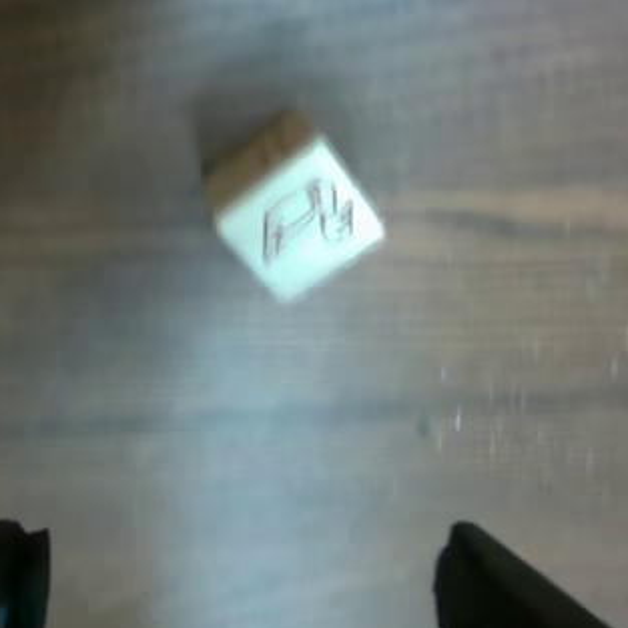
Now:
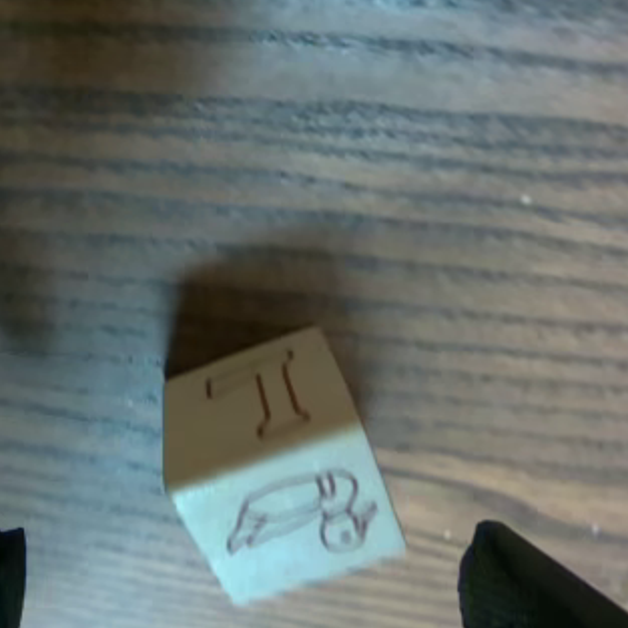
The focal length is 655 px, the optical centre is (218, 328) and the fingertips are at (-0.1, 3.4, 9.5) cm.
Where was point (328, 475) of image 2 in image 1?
[314, 185]
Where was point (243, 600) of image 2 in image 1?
[286, 299]
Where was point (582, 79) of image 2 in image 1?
out of view
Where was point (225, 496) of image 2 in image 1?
[251, 219]
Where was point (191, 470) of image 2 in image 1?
[225, 208]
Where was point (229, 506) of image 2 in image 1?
[256, 228]
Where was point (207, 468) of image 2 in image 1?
[234, 202]
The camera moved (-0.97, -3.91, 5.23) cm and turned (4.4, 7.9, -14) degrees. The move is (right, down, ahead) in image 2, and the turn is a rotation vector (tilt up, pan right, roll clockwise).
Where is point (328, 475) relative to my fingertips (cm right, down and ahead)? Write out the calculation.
In image 1: (314, 185)
Lens distortion: small
With the camera's turn undone = (314, 185) rotated by (-4.4, -7.9, 14) degrees = (248, 254)
Parallax in y = 254 - 475 = -221 px
Pixels from centre = 254 - 328 = -74 px
Depth = (focal length · move down - pixels from centre · move ahead) / parallax = (655 · (-3.91) - (-74) · 5.23) / (-221) = (-2561.05 - (-387.02)) / (-221) = -2174.03 / (-221) = 9.8 cm
Right of the camera = (x - centre x) · depth / focal length = (328 - 218) · 9.8 / 655 = 1.6 cm
Down from the camera = (y - centre y) · depth / focal length = (475 - 328) · 9.8 / 655 = 2.2 cm
Offset = (right, down, depth) - fingertips = (1.6, 2.2, 9.8) - (-0.1, 3.4, 9.5) = (1.7, -1.2, 0.3) cm
Between the fingers? maybe
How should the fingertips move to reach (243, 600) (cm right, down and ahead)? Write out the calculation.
In image 1: (286, 299)
Lens distortion: small
With the camera's turn undone = (286, 299) rotated by (-4.4, -7.9, 14) degrees = (195, 355)
Parallax in y = 355 - 600 = -245 px
Pixels from centre = 355 - 328 = 27 px
Depth = (focal length · move down - pixels from centre · move ahead) / parallax = (655 · (-3.91) - 27 · 5.23) / (-245) = (-2561.05 - 141.21) / (-245) = -2702.26 / (-245) = 11.0 cm
Right of the camera = (x - centre x) · depth / focal length = (243 - 218) · 11.0 / 655 = 0.4 cm
Down from the camera = (y - centre y) · depth / focal length = (600 - 328) · 11.0 / 655 = 4.6 cm
Offset = (right, down, depth) - fingertips = (0.4, 4.6, 11.0) - (-0.1, 3.4, 9.5) = (0.5, 1.2, 1.5) cm
Between the fingers? maybe
